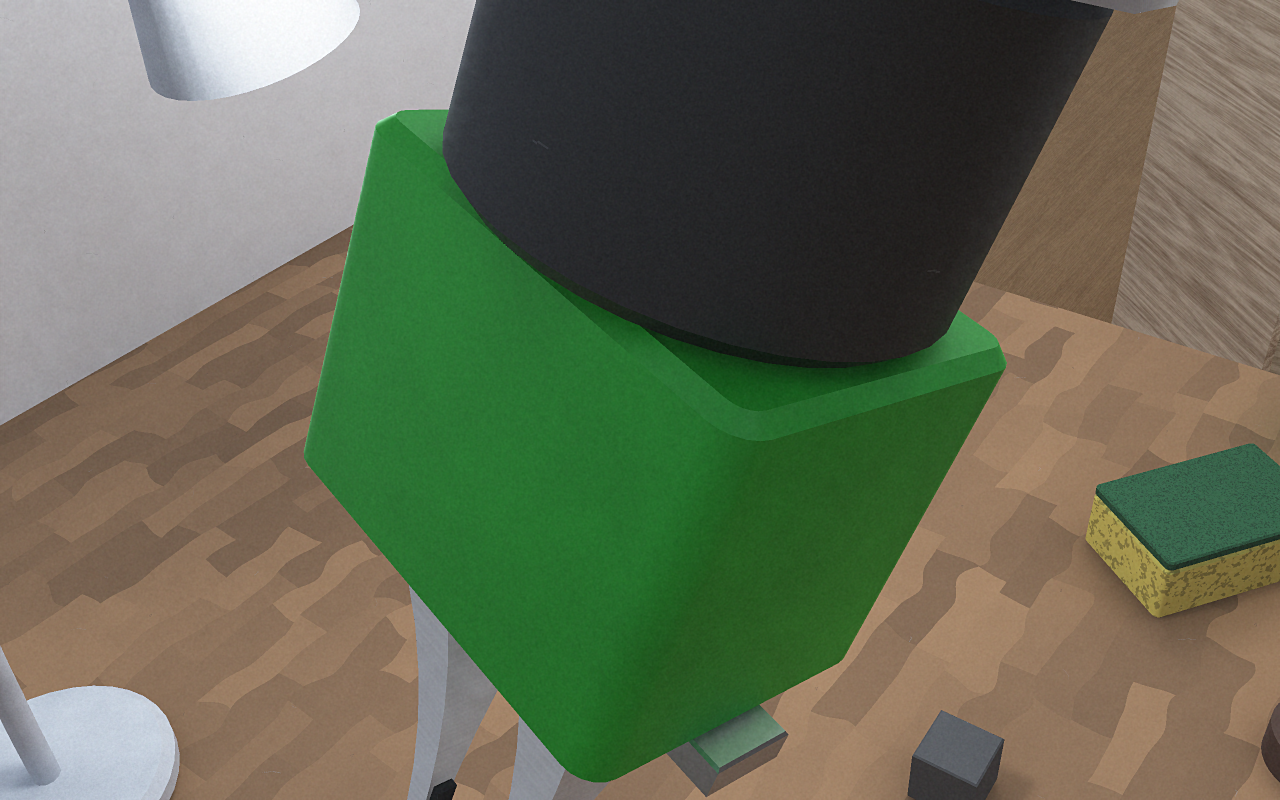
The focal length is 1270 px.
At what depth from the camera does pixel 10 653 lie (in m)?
0.684

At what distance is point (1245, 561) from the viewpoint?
0.653 metres

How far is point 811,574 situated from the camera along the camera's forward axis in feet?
0.550

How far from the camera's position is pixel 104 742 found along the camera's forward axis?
61.0cm

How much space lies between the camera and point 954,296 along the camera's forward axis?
0.152 meters

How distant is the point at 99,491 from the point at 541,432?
0.713 meters

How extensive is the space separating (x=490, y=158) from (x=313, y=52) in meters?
0.329

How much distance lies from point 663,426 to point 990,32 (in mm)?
53

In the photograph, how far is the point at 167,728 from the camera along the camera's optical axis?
619 mm

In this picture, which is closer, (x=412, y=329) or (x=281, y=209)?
(x=412, y=329)

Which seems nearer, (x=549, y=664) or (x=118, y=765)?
(x=549, y=664)

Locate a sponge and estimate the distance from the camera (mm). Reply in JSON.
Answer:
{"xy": [1192, 529], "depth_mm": 653}

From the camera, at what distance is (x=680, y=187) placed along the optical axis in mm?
131

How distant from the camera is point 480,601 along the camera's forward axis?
0.171 m

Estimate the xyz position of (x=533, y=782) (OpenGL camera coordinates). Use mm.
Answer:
(-17, -62, -206)

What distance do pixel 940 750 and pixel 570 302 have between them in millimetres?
472

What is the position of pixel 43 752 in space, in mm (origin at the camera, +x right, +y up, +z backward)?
(-274, -162, -583)
